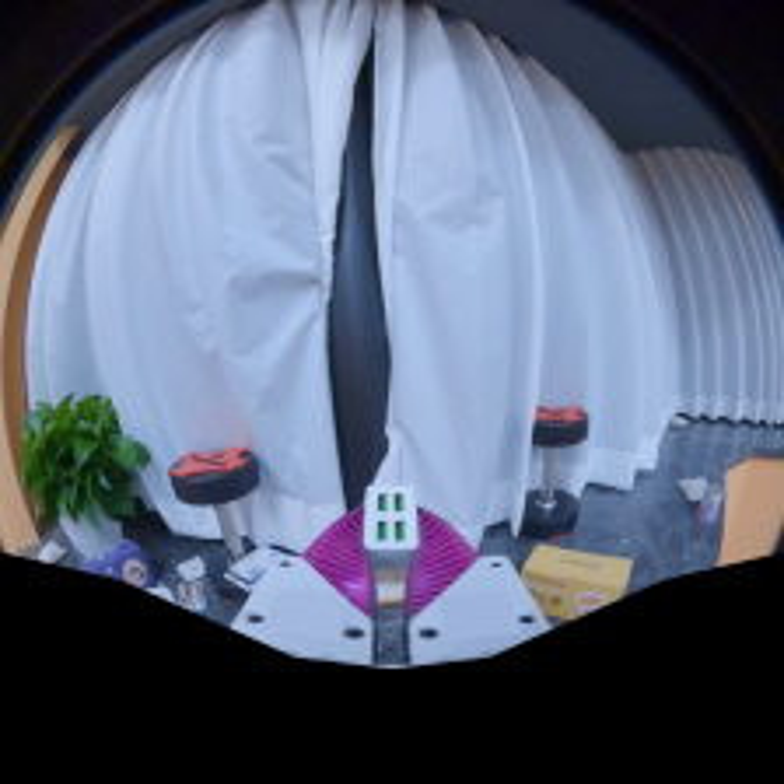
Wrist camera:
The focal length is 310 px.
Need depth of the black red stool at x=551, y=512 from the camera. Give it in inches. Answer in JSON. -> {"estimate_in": 22.4}
